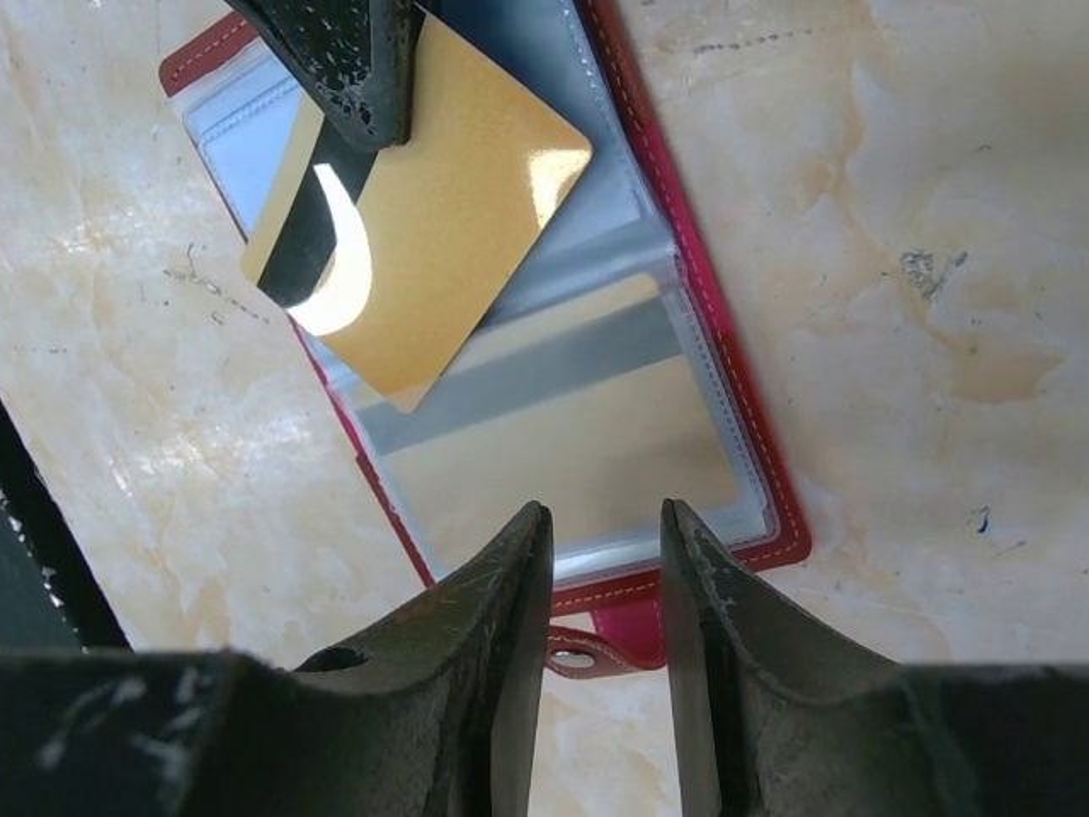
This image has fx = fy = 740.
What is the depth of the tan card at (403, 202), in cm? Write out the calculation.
True size ≈ 5.5 cm
Edges: (297, 119), (504, 282)
Apparent size = sqrt((504 - 297)^2 + (282 - 119)^2) = 263 px
Depth = focal length * true size / apparent size = 740 * 5.5 / 263 = 15.5 cm
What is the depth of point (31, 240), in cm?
19.9
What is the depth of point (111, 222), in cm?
19.0
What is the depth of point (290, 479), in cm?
20.7
